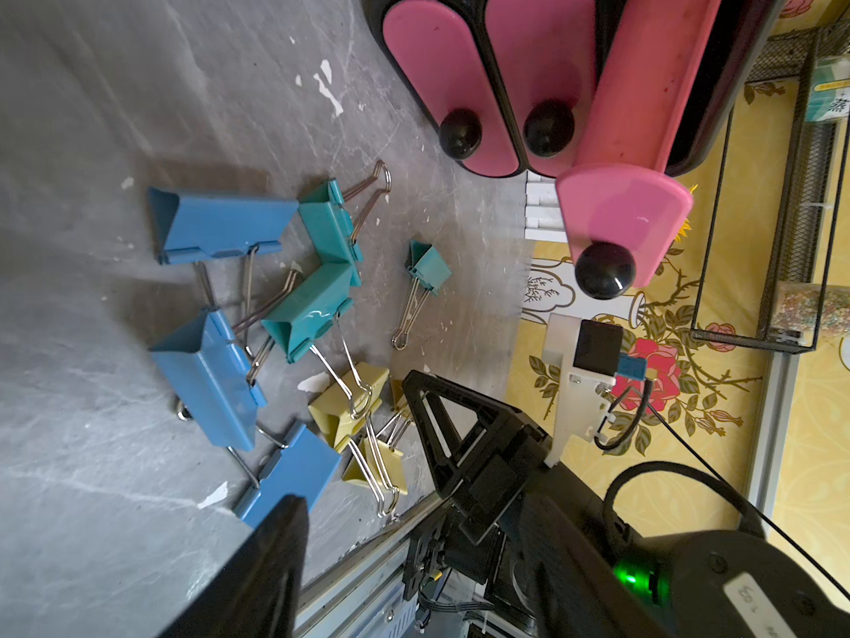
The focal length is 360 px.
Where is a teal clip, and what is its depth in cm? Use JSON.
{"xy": [300, 321], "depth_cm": 16.4}
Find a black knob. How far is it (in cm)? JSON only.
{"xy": [458, 129], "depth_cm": 24.7}
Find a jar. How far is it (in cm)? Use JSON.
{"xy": [794, 312], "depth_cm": 49.0}
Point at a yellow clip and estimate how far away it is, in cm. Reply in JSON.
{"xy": [328, 409], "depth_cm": 21.3}
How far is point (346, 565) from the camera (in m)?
0.283
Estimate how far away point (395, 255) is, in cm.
27.0
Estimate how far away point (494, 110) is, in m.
0.245
